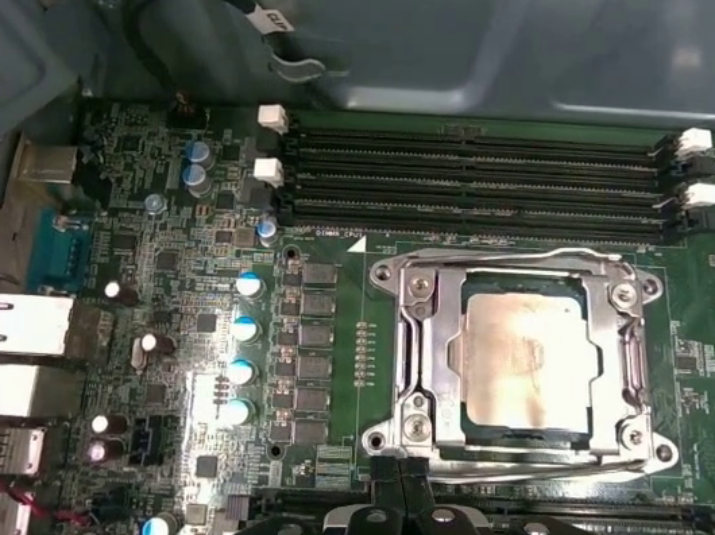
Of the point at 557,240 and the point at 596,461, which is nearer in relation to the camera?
the point at 596,461

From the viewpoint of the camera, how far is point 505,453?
0.553 feet

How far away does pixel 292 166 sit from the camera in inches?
7.46

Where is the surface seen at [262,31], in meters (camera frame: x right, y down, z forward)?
(-0.029, -0.073, 0.166)

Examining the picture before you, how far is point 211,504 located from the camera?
16.6cm

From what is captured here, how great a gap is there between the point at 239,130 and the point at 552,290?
126 mm

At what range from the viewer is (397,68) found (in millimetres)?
186

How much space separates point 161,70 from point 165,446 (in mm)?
121

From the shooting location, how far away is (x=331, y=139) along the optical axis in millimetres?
194

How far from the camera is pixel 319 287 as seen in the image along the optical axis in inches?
7.15

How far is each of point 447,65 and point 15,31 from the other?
0.125 metres

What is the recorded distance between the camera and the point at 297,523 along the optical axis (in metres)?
0.108

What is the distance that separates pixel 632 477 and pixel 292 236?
5.42 inches

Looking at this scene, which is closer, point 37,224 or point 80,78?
point 80,78

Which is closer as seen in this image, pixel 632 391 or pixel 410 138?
pixel 632 391

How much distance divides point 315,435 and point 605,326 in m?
0.101

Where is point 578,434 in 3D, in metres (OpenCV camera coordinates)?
(0.070, 0.053, 0.167)

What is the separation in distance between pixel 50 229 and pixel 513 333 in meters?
0.157

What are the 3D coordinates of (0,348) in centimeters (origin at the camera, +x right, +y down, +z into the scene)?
(-9.9, 2.3, 14.9)

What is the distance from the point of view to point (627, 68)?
173 millimetres

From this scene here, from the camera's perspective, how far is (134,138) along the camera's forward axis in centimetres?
19.8
